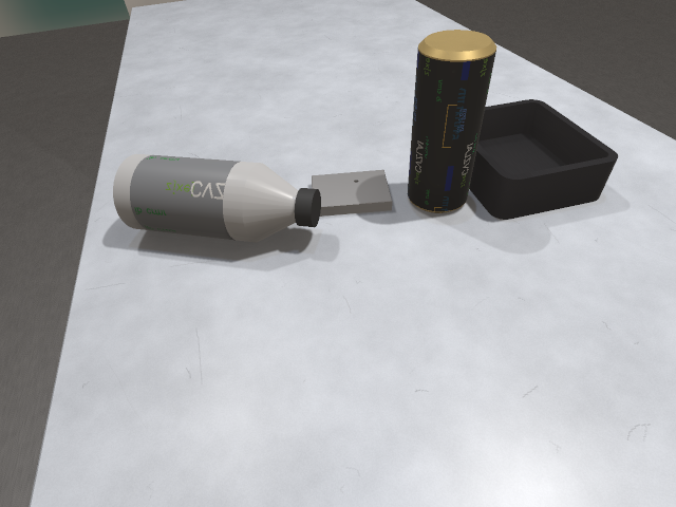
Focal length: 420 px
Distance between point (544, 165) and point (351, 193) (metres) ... 0.188
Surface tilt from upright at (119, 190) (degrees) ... 38
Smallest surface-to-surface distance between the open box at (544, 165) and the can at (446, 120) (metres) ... 0.007
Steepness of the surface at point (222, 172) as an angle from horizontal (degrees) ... 11
